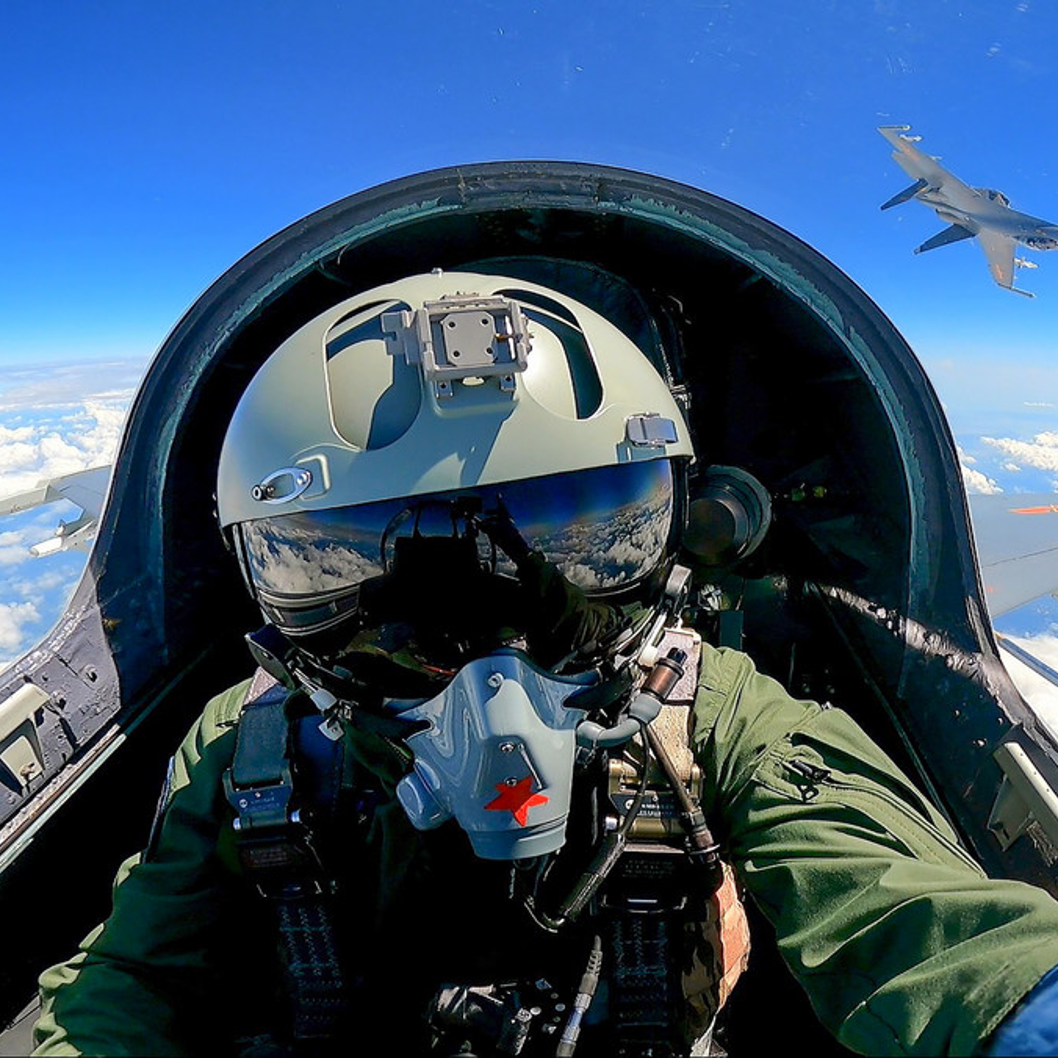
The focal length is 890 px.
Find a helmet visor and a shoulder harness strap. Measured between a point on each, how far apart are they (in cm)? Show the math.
Helmet visor: pixel (532, 507), depth ≈ 48.6 cm
Shoulder harness strap: pixel (287, 863), depth ≈ 51.3 cm
Difference in the image plane ≈ 25.0 cm
Depth difference = 51.3 − 48.6 = 2.7 cm
Straight-line distance = √(difference in the image plane² + depth difference²) = √(25.0² + 2.7²) = 25.1 cm
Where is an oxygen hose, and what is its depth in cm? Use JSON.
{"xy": [684, 798], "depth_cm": 51.4}
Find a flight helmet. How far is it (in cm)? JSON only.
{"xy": [454, 478], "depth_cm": 46.8}
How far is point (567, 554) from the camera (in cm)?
49.4
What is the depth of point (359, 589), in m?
0.488
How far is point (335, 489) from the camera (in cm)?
47.3
